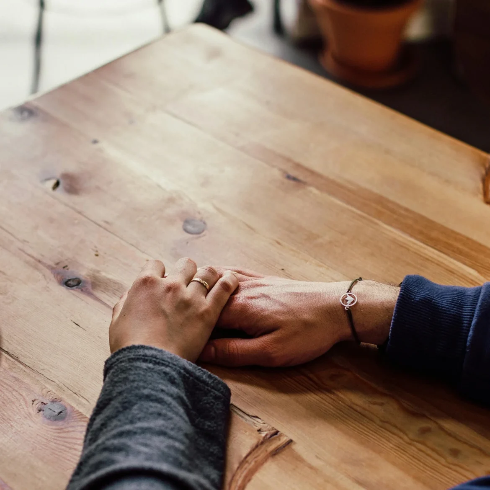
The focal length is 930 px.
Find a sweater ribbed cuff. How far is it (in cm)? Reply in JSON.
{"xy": [432, 326], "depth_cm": 94.3}
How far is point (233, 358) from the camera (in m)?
0.947
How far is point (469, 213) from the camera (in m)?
1.127
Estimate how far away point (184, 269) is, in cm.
99.7
